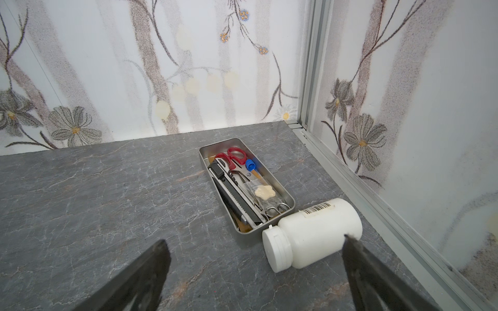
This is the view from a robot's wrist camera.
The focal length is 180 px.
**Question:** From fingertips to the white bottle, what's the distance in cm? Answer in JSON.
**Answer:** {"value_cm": 10.7}

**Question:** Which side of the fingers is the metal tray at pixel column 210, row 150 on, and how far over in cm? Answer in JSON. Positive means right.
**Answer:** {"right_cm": -8.7}

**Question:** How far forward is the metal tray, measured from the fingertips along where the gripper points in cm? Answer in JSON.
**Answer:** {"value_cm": 25.5}

